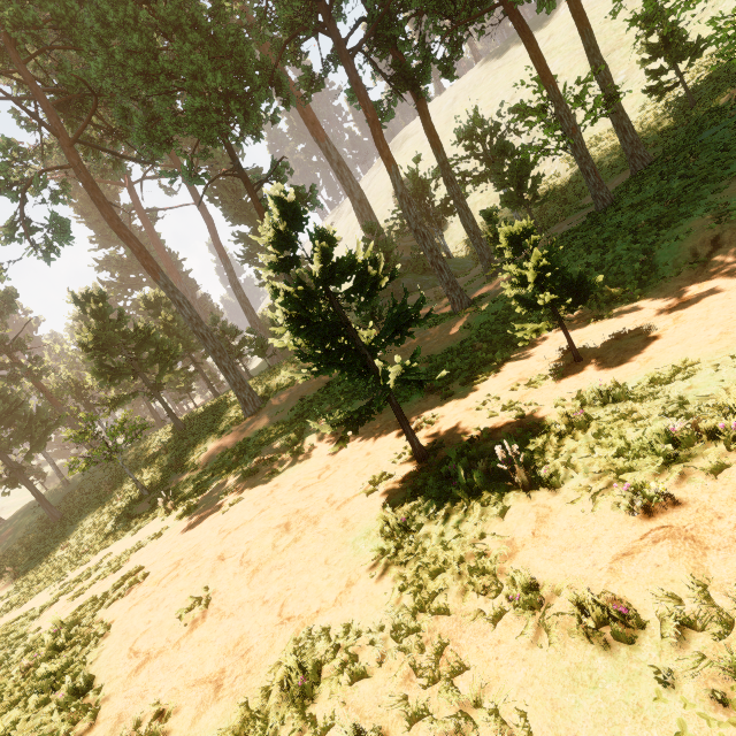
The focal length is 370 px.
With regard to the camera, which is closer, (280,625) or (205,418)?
(280,625)

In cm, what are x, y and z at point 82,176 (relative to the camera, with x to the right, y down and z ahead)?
(-1488, -997, 1916)

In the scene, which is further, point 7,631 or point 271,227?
point 7,631

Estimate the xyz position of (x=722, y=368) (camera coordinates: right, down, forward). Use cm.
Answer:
(533, 1, 553)

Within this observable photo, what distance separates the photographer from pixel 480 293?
64.8 ft

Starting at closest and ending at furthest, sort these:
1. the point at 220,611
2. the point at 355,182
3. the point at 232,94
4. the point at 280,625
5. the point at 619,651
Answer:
the point at 619,651 → the point at 280,625 → the point at 220,611 → the point at 232,94 → the point at 355,182

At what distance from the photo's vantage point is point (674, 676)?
2.78 metres

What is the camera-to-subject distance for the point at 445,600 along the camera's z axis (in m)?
4.46

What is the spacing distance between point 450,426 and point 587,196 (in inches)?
912

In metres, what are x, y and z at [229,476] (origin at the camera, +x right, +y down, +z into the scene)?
(-5.50, 4.31, 14.60)

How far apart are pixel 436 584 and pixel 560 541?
1.64m

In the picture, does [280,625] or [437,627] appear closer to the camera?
[437,627]

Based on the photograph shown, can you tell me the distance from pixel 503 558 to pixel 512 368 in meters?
6.89

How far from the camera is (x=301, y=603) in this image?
575 cm

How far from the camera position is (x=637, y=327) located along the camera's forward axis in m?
8.86

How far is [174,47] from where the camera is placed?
51.6 ft

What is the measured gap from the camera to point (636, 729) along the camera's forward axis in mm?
2654

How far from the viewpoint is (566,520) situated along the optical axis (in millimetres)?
4648

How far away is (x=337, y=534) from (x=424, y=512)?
1.91 meters

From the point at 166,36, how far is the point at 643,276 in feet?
73.9

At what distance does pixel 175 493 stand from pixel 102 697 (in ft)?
40.9

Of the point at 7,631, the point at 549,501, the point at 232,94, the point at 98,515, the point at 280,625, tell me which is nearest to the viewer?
the point at 549,501

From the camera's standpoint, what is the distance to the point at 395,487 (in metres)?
7.69
